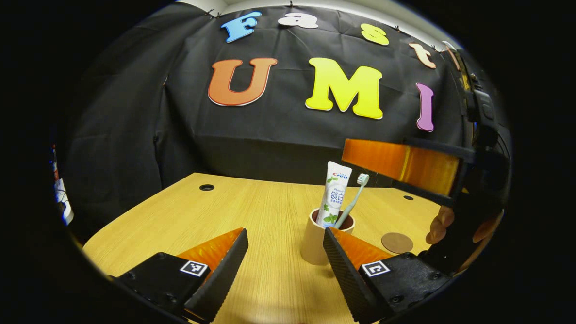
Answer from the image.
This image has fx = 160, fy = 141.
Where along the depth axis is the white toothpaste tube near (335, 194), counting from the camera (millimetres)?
224

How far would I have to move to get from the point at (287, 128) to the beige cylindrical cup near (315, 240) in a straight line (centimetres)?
46.9

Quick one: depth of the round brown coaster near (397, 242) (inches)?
9.7

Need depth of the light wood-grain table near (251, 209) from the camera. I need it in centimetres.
37.0

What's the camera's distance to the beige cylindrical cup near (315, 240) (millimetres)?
198

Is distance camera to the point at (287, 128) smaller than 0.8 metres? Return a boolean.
true

